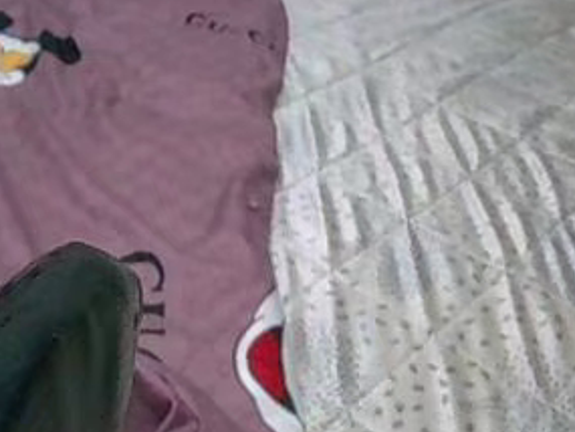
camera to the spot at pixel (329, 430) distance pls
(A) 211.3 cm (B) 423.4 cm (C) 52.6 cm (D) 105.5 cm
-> C
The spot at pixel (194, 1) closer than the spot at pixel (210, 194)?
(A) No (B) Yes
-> A
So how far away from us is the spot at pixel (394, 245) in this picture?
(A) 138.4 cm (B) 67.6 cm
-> B
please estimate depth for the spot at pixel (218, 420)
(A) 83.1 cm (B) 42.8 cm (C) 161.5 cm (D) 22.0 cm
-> B
